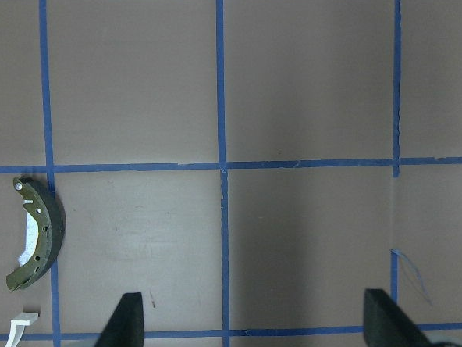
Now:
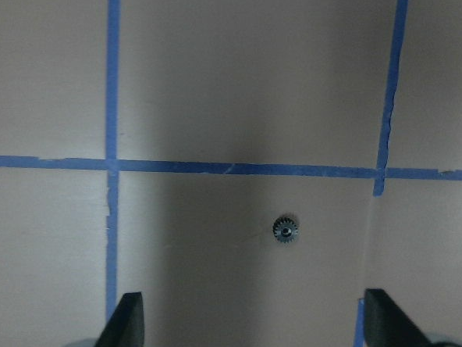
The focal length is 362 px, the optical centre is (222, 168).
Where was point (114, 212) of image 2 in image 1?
[225, 198]
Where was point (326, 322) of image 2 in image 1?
[370, 268]
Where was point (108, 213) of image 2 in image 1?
[222, 199]
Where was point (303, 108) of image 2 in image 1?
[342, 123]
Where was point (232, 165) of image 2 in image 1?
[299, 161]
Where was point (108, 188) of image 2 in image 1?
[220, 181]
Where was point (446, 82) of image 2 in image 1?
[431, 101]
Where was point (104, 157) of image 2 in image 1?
[218, 161]
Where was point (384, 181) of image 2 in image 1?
[399, 167]
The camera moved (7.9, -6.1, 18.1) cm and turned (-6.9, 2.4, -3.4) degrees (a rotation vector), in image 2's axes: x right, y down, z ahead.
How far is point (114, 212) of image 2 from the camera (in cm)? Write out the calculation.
Same point in image 1: (225, 198)
Lens distortion: small
Corrected for the turn = (225, 198) rotated by (6.9, -2.4, 3.4) degrees = (209, 154)
Disparity in x = 209 - 114 = 95 px
Pixels from centre = 209 - 222 = -13 px
Depth = (focal length × move right - pixels from centre × move ahead) / disparity = (362 × 7.9 - (-13) × 18.1) / 95 = (2859.8 - (-235.3)) / 95 = 3095.1 / 95 = 32.6 cm
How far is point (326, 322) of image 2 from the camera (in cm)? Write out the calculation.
Same point in image 1: (370, 268)
Lens distortion: small
Corrected for the turn = (370, 268) rotated by (6.9, -2.4, 3.4) degrees = (344, 229)
Disparity in y = 229 - 322 = -93 px
Pixels from centre = 229 - 168 = 61 px
Depth = (focal length × move down - pixels from centre × move ahead) / disparity = (362 × (-6.1) - 61 × 18.1) / (-93) = (-2208.2 - 1104.1) / (-93) = -3312.3 / (-93) = 35.6 cm
